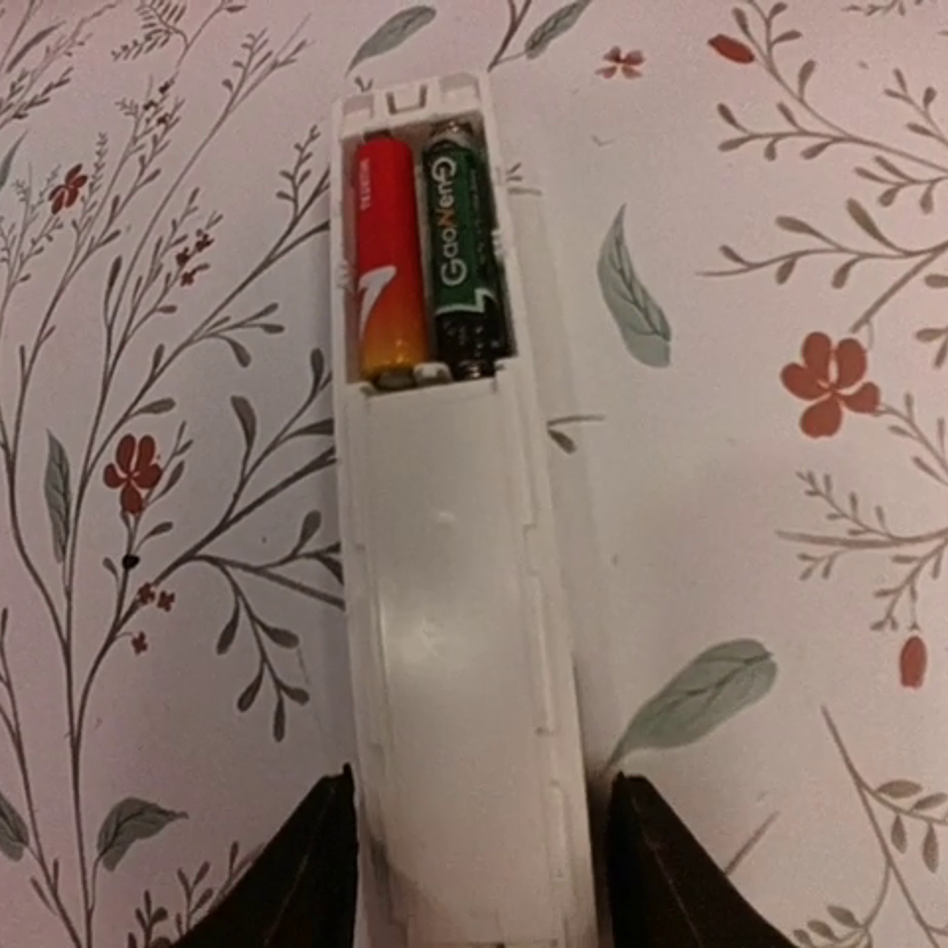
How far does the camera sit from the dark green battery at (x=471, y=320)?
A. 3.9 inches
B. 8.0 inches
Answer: A
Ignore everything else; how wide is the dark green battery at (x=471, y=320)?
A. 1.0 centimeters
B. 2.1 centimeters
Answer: A
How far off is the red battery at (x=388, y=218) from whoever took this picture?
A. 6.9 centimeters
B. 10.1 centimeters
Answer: B
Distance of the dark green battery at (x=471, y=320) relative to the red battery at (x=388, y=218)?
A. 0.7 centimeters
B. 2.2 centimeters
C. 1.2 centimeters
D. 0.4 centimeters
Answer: B
